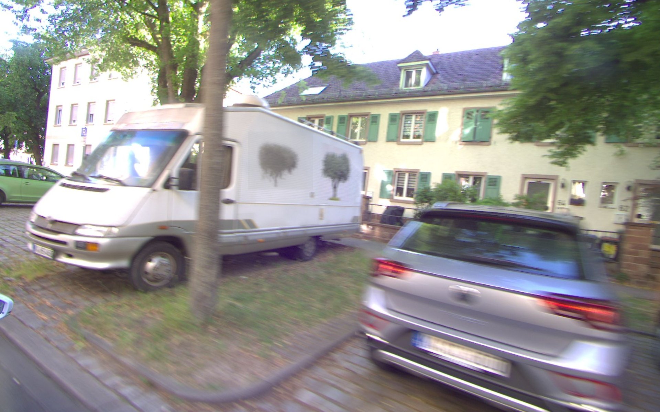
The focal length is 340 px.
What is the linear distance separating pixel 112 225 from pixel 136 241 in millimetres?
319

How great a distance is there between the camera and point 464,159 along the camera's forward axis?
14978 millimetres

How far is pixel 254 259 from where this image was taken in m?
6.78

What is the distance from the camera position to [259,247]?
5903mm

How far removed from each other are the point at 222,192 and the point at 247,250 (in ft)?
8.23

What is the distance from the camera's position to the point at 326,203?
7.75 meters

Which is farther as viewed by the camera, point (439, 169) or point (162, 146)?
point (439, 169)

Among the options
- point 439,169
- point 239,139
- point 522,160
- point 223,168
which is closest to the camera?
point 223,168

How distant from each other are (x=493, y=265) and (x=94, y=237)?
4.18m

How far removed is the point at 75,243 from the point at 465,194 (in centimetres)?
1089

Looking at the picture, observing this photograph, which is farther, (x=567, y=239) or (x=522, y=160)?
(x=522, y=160)

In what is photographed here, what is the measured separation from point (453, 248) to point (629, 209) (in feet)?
43.9

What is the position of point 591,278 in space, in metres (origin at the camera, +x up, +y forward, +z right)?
(-0.36, 2.00, 1.54)

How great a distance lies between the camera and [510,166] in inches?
552

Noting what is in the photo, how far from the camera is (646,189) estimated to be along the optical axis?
9.74 meters

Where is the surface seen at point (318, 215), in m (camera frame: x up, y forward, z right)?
(0.00, 7.51, -0.29)

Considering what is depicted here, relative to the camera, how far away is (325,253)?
28.0ft

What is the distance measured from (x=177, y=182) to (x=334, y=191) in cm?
419

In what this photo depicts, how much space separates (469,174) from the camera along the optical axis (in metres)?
14.8

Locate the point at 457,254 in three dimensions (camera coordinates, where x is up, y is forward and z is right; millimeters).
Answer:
(-266, 2395, 890)

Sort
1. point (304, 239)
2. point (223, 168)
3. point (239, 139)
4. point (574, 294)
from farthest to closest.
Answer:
point (304, 239)
point (239, 139)
point (223, 168)
point (574, 294)

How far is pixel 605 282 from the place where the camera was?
2.10m

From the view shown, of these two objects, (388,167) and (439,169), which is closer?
(439,169)
